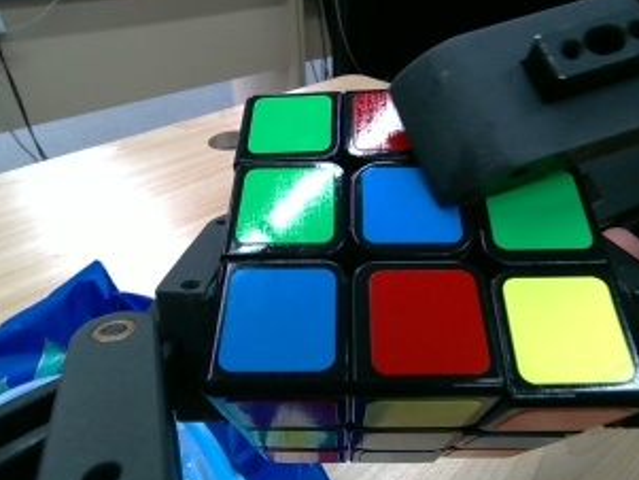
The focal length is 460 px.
Q: Compute the depth of point (417, 468) in camera coordinates.
A: Close to 18.9 centimetres.
Q: What's the range from the camera to point (586, 238)?
A: 6.9 centimetres or so.
Q: In terms of distance from the camera, by what margin does point (175, 13) exceed point (538, 107)?
A: About 148.0 centimetres.
